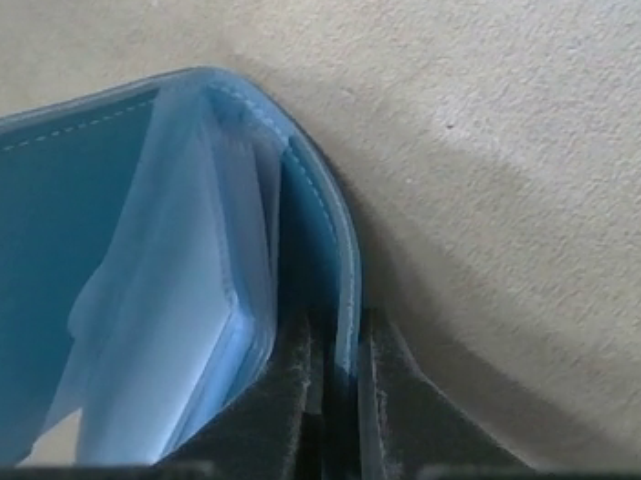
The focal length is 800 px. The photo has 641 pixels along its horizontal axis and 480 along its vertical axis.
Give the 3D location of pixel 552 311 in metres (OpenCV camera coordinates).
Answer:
(0.040, 0.012, 0.135)

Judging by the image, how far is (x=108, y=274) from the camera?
0.146m

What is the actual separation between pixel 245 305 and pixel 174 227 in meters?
0.028

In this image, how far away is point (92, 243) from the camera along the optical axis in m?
0.142

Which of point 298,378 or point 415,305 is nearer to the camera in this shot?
point 298,378

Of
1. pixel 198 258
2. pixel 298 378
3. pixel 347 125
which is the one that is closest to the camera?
pixel 298 378

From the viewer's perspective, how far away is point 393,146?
0.477 feet

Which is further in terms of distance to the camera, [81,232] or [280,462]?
[81,232]

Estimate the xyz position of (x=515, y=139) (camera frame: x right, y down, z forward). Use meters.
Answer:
(0.033, -0.017, 0.131)

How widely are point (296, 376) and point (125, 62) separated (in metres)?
0.103

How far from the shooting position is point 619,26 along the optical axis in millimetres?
117

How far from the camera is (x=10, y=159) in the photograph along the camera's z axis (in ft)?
0.396

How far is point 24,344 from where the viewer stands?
0.139 metres

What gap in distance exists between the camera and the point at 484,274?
14.1cm

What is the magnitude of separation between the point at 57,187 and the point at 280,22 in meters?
0.053

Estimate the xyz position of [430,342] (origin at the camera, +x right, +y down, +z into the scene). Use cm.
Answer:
(2.1, 2.0, 15.2)

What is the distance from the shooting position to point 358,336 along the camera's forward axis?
126 millimetres

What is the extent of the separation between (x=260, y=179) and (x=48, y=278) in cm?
4.0

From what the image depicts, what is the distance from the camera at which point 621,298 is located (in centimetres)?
12.7

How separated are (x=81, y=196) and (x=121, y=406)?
38 millimetres

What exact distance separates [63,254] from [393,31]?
6.9 cm

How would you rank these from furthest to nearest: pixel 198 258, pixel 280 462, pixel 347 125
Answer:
pixel 347 125 > pixel 198 258 > pixel 280 462

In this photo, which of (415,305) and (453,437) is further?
(415,305)
